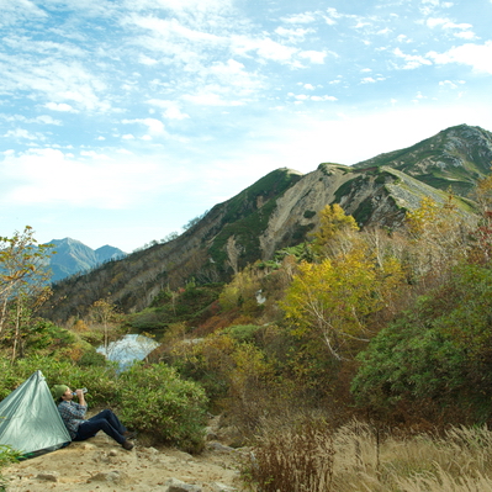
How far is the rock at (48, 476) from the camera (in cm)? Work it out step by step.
Endpoints: (36, 476), (58, 477)
True size ~ 31.7 cm
Size in the image = sqrt((58 - 36)**2 + (477 - 476)**2) = 22 px
Focal length ~ 400 px
Depth = focal length * true size / size in the image = 400 * 31.7 / 22 = 576.4 cm
